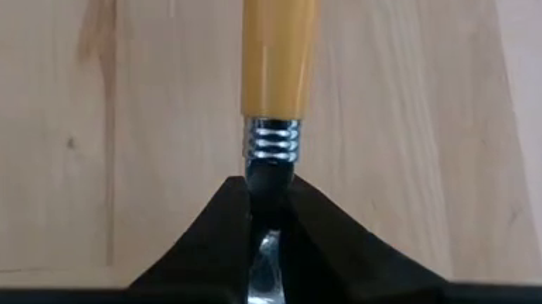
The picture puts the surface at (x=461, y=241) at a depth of 20.6cm.
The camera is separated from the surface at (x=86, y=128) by 15.3cm.
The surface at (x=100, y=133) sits 15.5cm from the camera.
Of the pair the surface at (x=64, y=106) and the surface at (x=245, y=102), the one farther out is the surface at (x=64, y=106).
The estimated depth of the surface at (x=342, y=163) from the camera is 19.0cm.
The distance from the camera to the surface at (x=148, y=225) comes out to 15.7cm.
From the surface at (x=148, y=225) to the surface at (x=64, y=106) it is 5.1cm.
